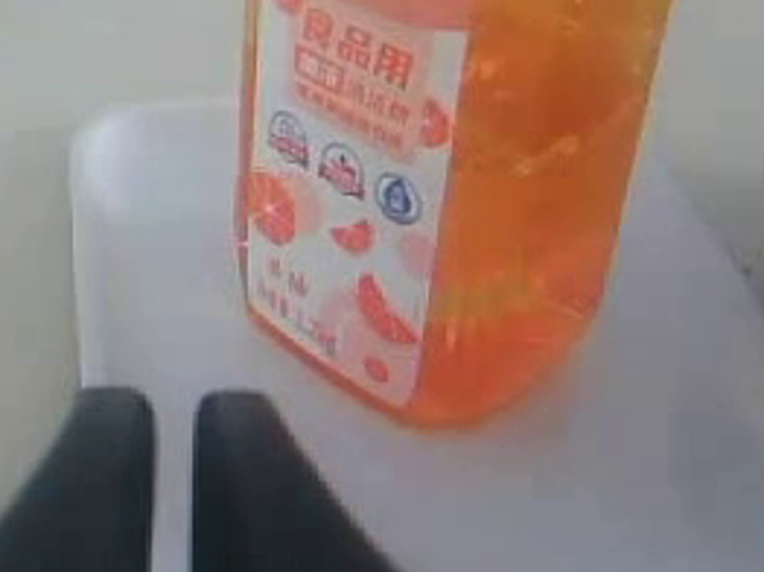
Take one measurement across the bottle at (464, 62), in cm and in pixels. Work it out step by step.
Actual size ≈ 9.8 cm
Edge pixels: (247, 13), (644, 104)
Apparent size = √((644 − 247)² + (104 − 13)²) = 407 px
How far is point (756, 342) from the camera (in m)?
0.408
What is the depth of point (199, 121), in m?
0.504
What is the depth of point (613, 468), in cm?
37.2
